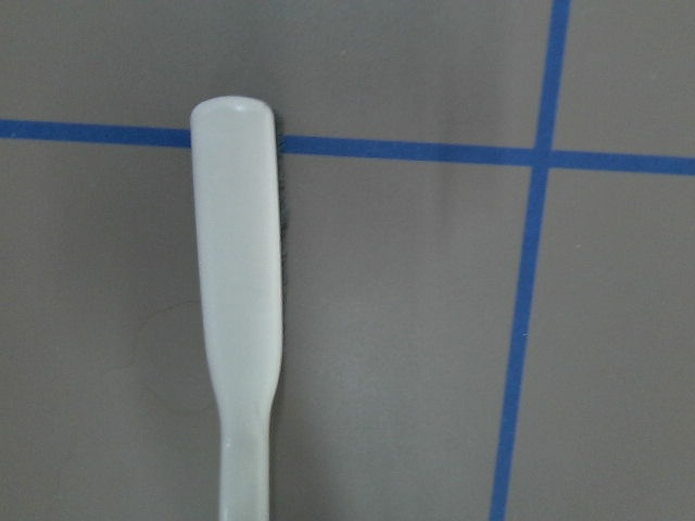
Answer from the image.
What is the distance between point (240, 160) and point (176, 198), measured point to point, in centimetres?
~6.9 cm
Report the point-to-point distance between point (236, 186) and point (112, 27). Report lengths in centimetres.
~12.1 cm
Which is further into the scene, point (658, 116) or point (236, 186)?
point (658, 116)
